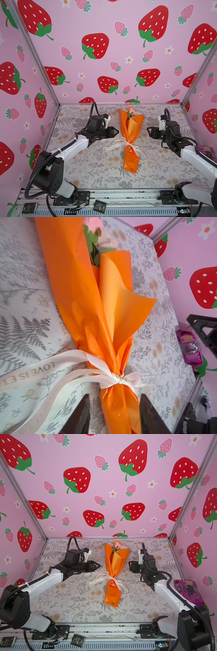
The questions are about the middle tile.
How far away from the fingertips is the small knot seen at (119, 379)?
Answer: ~0.134 m
